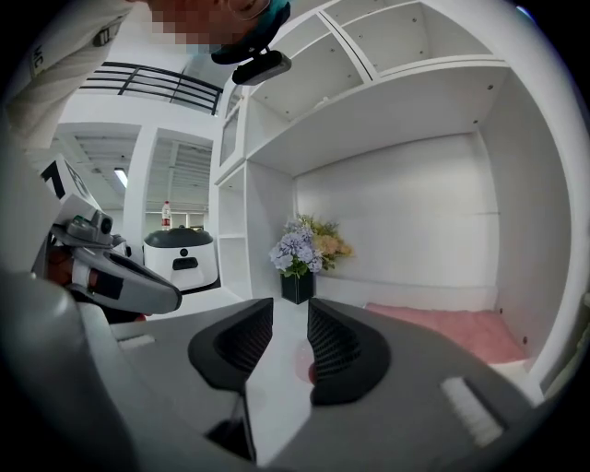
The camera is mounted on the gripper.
**Question:** Point (252, 174) — depth?
**Answer:** It's about 52.1 cm away.

**Question:** Not the pixel distance, the real one: how far is point (263, 206) from point (305, 258)?
**Answer:** roughly 27.6 cm

**Question:** Looking at this photo, what's the depth of point (207, 242)?
**Answer:** The camera is 109.8 cm from point (207, 242).

**Question:** which is deeper point (305, 258) or point (263, 206)
**Answer:** Point (263, 206) is the more distant one.

**Question:** Find the distance between point (207, 242) and point (402, 258).
**Answer:** Around 133.8 cm.

